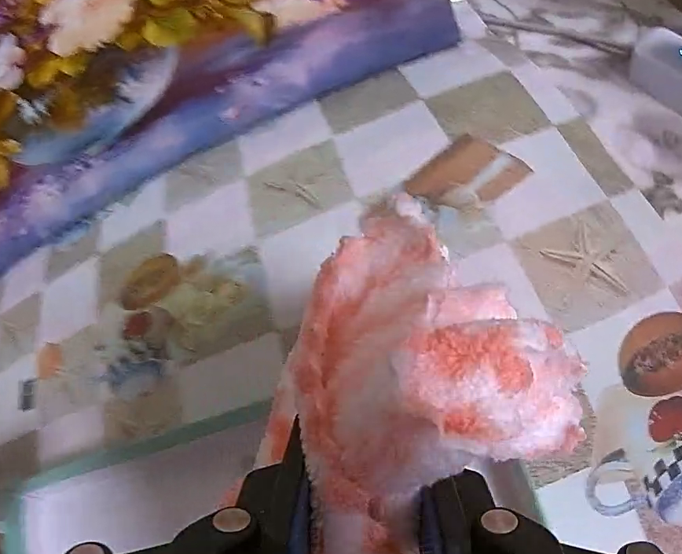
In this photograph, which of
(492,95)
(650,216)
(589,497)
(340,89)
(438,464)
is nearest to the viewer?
(438,464)

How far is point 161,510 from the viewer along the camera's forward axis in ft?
0.74

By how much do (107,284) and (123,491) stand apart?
0.500 feet

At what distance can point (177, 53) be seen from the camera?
30.7 cm

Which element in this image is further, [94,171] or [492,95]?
[94,171]

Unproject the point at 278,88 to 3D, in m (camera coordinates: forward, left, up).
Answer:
(0.338, 0.047, 0.140)

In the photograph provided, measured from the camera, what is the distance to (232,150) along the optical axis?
34.8 centimetres

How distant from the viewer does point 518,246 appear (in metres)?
0.24

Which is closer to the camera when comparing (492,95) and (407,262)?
(407,262)

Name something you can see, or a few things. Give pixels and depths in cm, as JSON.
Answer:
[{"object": "checkered tablecloth", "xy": [476, 126], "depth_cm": 28.7}, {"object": "fluffy pink-and-white cloth", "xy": [413, 369], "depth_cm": 8.4}]

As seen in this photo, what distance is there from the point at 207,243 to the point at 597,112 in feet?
0.88

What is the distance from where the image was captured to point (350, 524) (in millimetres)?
89

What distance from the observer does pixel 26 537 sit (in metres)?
0.22

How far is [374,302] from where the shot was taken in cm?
10.4

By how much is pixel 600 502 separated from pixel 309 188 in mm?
241

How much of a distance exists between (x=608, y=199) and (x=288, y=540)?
244 mm

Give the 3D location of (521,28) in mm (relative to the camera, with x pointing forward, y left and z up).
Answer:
(329, -141, 200)

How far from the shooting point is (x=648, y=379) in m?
0.19
